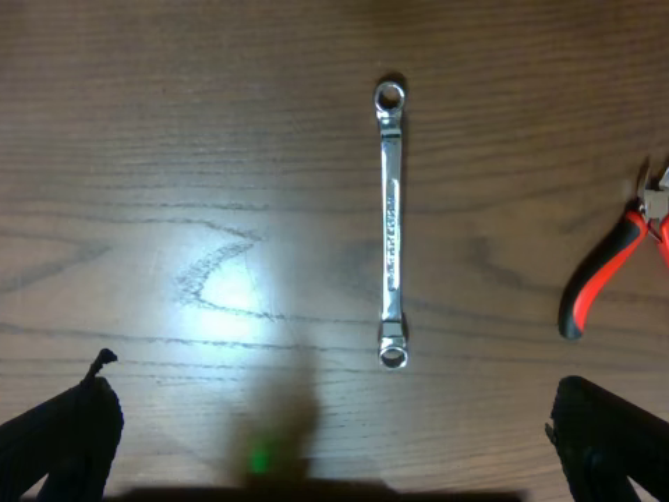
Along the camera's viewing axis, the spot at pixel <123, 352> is 0.288 meters out.
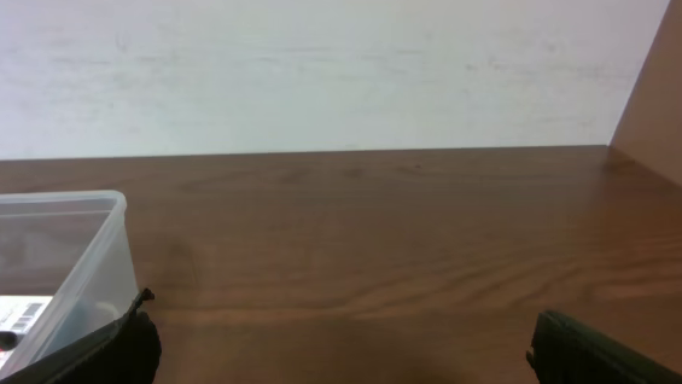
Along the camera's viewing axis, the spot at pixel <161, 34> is 0.524 meters out.
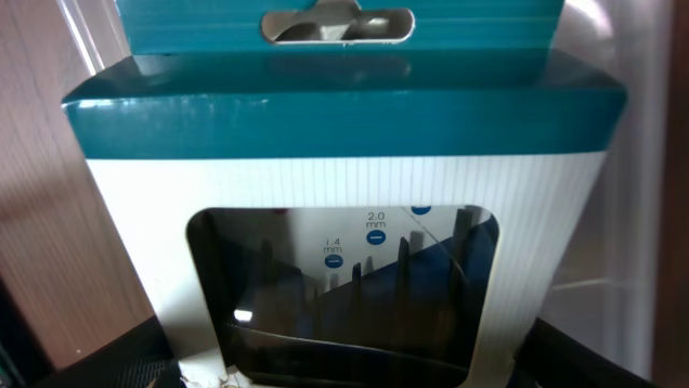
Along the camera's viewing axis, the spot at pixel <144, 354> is 0.064 meters out.
